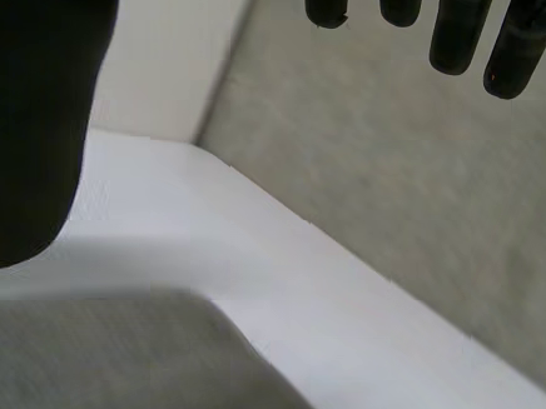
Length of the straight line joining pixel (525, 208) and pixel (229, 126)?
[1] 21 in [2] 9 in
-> 1
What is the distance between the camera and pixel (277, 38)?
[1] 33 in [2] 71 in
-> 1
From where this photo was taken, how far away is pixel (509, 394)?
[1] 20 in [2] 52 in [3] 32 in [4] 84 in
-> 1
